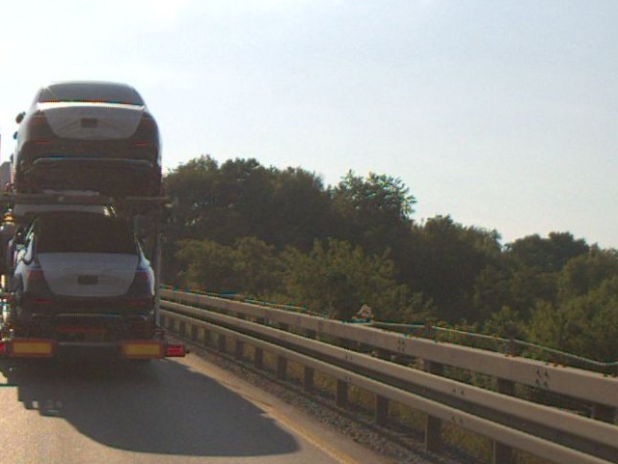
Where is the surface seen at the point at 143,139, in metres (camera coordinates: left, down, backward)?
(2.04, -1.09, -19.19)

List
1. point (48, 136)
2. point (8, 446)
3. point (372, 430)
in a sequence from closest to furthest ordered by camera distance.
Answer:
point (8, 446), point (372, 430), point (48, 136)

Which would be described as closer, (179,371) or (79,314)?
(79,314)

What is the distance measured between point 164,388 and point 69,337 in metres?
2.66

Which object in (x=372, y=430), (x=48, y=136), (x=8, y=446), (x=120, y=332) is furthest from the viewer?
(x=120, y=332)

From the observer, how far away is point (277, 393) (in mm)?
18413

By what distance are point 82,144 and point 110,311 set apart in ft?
9.55

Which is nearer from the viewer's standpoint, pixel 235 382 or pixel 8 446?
pixel 8 446

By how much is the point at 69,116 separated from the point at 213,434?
21.0ft

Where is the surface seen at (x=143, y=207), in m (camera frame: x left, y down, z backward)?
(2.61, -0.37, -24.49)

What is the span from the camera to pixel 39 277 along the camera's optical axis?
62.7ft

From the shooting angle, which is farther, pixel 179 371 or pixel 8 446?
pixel 179 371

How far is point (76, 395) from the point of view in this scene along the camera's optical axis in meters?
17.3

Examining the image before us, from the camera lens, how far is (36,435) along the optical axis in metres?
13.3

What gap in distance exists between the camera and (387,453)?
12820 mm

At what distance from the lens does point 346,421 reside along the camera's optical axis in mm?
15434

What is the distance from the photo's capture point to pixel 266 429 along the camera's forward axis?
14349 mm

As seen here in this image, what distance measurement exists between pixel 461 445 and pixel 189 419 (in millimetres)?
2694

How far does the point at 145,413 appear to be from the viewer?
50.8ft

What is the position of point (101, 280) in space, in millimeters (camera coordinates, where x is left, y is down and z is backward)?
(2551, 563, -19083)

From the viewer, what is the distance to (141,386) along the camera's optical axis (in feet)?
62.4

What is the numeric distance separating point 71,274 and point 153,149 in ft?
5.89

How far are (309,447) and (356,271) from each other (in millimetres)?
50299
